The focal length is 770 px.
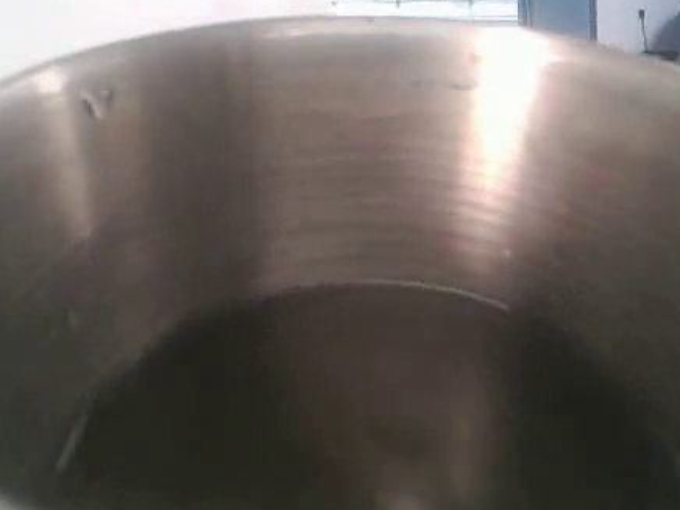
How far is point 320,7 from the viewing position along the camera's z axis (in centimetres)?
71.7

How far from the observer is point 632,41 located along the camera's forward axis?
8.090ft

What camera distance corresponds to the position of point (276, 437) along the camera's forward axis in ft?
0.484

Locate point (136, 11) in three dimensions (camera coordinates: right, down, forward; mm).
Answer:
(-148, -177, 553)

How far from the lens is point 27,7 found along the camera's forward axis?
1.588 ft

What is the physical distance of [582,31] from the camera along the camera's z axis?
2248 mm

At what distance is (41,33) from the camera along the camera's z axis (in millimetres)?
496

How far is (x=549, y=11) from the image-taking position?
2.252 m

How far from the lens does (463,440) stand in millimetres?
148

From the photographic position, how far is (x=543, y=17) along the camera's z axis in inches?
89.30
